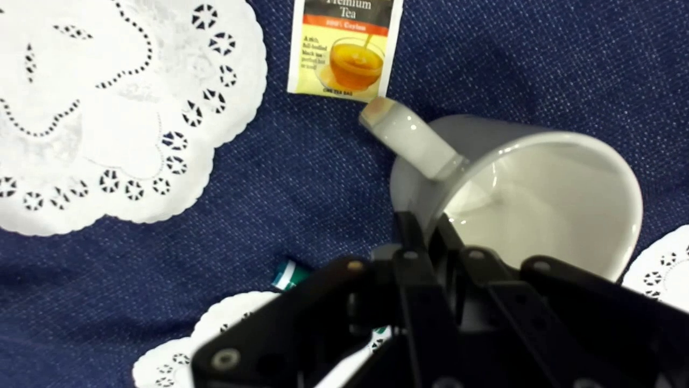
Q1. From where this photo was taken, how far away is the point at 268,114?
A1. 0.234 m

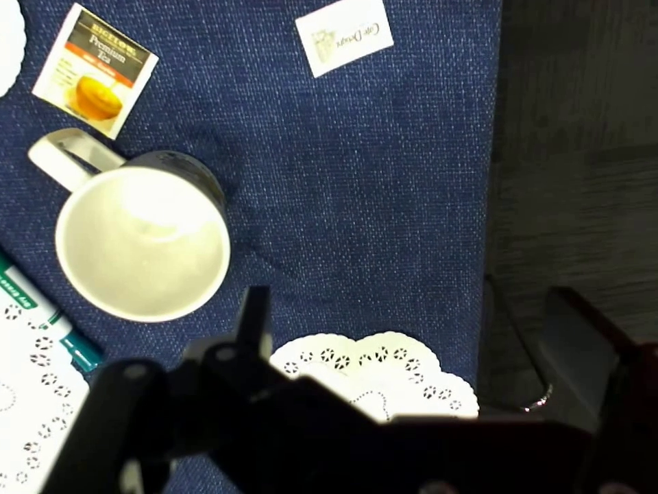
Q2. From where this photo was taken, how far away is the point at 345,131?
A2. 0.364 m

